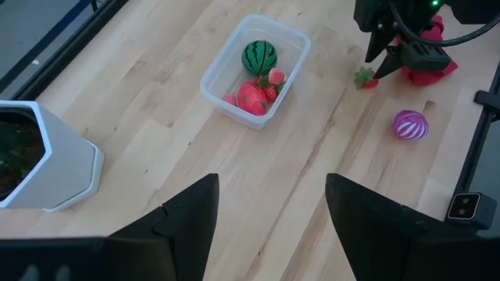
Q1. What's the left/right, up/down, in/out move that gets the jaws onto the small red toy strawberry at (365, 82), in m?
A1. right by 0.192, up by 0.003 and forward by 0.366

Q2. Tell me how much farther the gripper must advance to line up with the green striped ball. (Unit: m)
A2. 0.350

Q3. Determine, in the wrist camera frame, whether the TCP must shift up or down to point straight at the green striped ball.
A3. up

